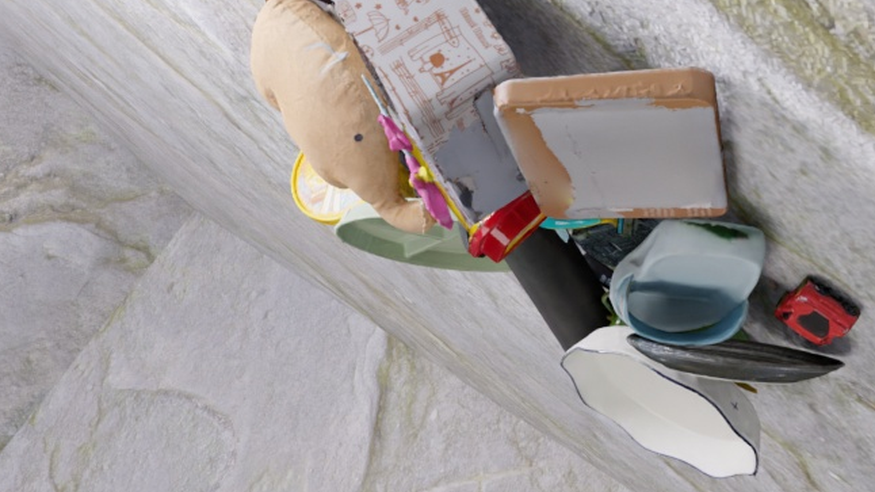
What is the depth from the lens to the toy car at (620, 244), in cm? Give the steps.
Edges: (573, 241), (658, 219)
Real size across the line of sight ≈ 7.4 cm
Apparent size = √((658 − 573)² + (241 − 219)²) = 88 px
Focal length ≈ 1240 px
Depth = focal length × real size / apparent size = 1240 × 7.4 / 88 = 104.3 cm
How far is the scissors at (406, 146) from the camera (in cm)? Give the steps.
Edges: (362, 77), (451, 227)
Real size across the line of sight ≈ 12.1 cm
Apparent size = √((451 − 362)² + (227 − 77)²) = 174 px
Depth = focal length × real size / apparent size = 1240 × 12.1 / 174 = 86.2 cm
